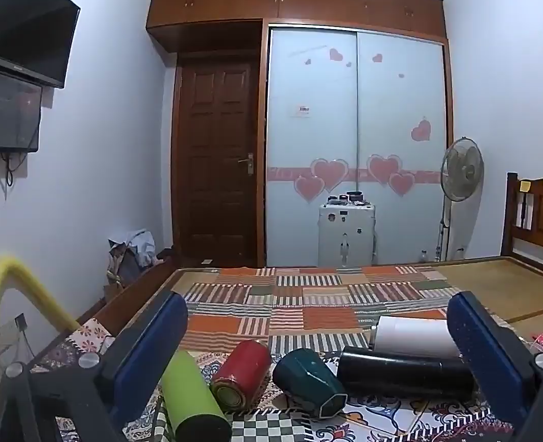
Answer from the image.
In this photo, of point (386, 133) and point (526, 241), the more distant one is point (386, 133).
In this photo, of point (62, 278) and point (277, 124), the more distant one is point (277, 124).
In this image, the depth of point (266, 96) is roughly 2.2 metres.
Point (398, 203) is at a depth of 2.3 metres.
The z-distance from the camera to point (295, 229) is 2.4 metres.
